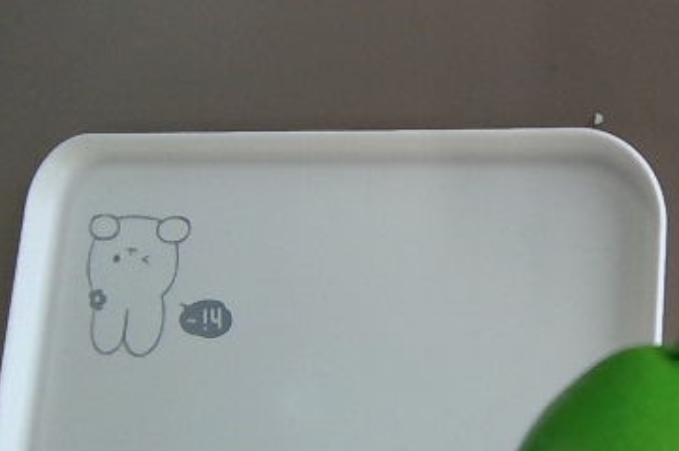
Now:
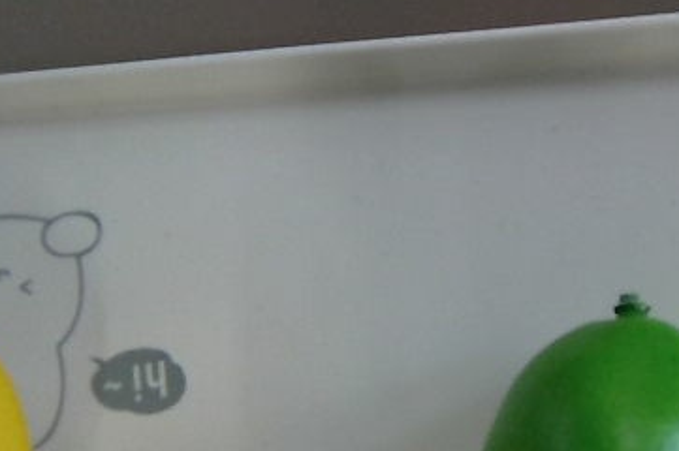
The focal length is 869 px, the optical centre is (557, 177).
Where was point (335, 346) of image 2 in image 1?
[315, 306]
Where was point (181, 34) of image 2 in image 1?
[243, 112]
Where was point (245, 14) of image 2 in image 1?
[280, 103]
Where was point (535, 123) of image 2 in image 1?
[433, 182]
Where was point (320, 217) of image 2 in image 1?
[313, 229]
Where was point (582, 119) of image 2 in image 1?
[458, 182]
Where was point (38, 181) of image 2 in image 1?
[156, 196]
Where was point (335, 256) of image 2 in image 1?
[319, 253]
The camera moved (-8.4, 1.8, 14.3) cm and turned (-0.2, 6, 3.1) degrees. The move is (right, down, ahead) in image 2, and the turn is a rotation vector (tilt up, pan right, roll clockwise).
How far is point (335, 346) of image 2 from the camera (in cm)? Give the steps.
Same point in image 1: (315, 306)
Lens distortion: small
Without the rotation = (315, 306) rotated by (0.2, -6, -3.1) degrees = (221, 323)
Shift in x = 221 - 335 = -114 px
Pixels from centre = 221 - 557 = -336 px
Depth = (focal length * move right - pixels from centre * move ahead) / shift = (869 * (-8.4) - (-336) * 14.3) / (-114) = (-7299.6 - (-4804.8)) / (-114) = -2494.8 / (-114) = 21.9 cm
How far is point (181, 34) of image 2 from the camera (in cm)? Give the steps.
Same point in image 1: (243, 112)
Lens distortion: small
Without the rotation = (243, 112) rotated by (0.2, -6, -3.1) degrees = (132, 126)
Shift in y = 126 - 34 = 92 px
Pixels from centre = 126 - 177 = -51 px
Depth = (focal length * move down - pixels from centre * move ahead) / shift = (869 * 1.8 - (-51) * 14.3) / 92 = (1564.2 - (-729.3)) / 92 = 2293.5 / 92 = 24.9 cm
